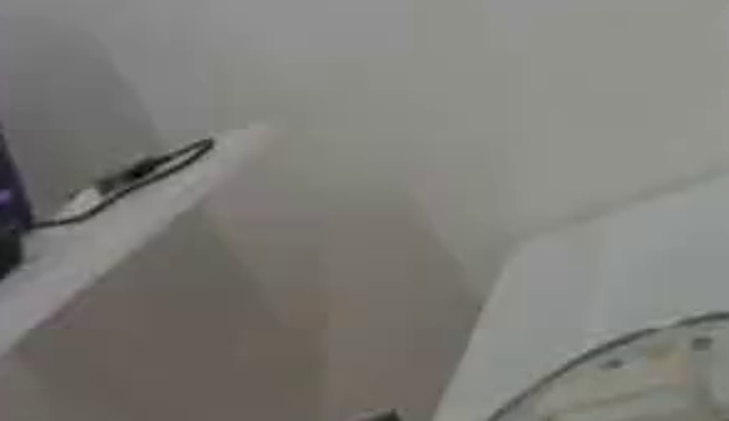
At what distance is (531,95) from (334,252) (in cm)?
27.7

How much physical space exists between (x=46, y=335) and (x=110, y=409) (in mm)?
121

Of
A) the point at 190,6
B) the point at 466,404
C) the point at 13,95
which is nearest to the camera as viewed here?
the point at 466,404

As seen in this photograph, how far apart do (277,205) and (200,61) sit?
161 mm

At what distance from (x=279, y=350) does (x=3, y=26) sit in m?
0.44

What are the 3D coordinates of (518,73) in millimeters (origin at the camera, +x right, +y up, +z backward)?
(140, 122, -725)

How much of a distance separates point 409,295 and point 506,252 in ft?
0.40

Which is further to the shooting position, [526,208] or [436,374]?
[436,374]

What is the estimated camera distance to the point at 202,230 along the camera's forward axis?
0.94 meters

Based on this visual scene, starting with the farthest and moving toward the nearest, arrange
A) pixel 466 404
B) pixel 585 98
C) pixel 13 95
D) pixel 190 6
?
pixel 13 95 > pixel 190 6 > pixel 585 98 > pixel 466 404

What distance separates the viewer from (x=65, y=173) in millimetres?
970

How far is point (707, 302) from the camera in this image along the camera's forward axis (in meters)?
0.51

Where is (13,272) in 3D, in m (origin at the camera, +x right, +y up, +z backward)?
(-0.219, -0.040, -0.575)

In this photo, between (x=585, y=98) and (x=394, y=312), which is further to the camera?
(x=394, y=312)

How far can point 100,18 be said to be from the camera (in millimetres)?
870

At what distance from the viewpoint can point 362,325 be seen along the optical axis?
0.91 m

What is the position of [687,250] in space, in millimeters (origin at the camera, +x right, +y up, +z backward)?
(246, -30, -591)

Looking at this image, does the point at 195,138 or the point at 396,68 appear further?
the point at 195,138

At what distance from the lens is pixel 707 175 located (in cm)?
68.8

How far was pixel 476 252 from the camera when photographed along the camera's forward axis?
2.677 ft

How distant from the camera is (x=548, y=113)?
0.73m

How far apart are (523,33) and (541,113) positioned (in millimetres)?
73

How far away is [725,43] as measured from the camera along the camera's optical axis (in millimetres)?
641
